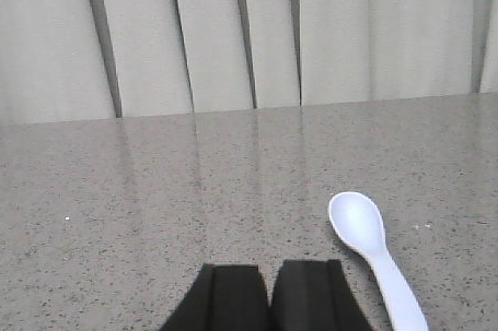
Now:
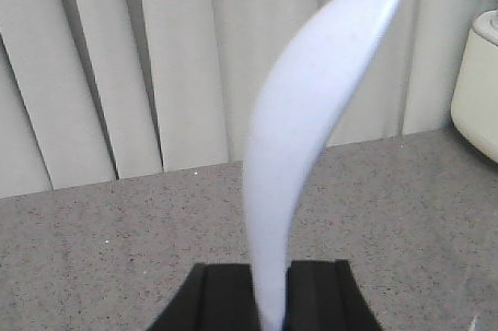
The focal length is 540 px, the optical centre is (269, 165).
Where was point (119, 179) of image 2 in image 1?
[257, 108]
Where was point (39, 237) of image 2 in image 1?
[177, 139]
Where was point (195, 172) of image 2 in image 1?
[333, 107]
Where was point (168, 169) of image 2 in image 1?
[305, 101]
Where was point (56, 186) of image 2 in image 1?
[196, 109]
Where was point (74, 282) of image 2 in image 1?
[207, 163]
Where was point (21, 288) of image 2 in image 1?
[155, 164]
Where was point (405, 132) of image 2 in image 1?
out of view
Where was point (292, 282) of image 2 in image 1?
on the gripper
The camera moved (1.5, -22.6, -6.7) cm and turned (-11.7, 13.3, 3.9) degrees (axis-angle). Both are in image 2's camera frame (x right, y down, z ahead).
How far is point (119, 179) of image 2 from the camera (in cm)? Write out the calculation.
In image 1: (257, 108)
Lens distortion: small
Corrected for the turn = (257, 108) rotated by (11.7, -13.3, -3.9) degrees = (117, -7)
Parallax in y = -7 - 179 = -186 px
Pixels from centre = -7 - 165 = -172 px
Depth = (focal length · move down - pixels from centre · move ahead) / parallax = (540 · (-22.6) - (-172) · (-6.7)) / (-186) = (-12204 - 1152.4) / (-186) = -13356.4 / (-186) = 71.8 cm
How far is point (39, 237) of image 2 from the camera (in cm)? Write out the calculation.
In image 1: (177, 139)
Lens distortion: small
Corrected for the turn = (177, 139) rotated by (11.7, -13.3, -3.9) degrees = (29, 31)
Parallax in y = 31 - 237 = -206 px
Pixels from centre = 31 - 165 = -134 px
Depth = (focal length · move down - pixels from centre · move ahead) / parallax = (540 · (-22.6) - (-134) · (-6.7)) / (-206) = (-12204 - 897.8) / (-206) = -13101.8 / (-206) = 63.6 cm
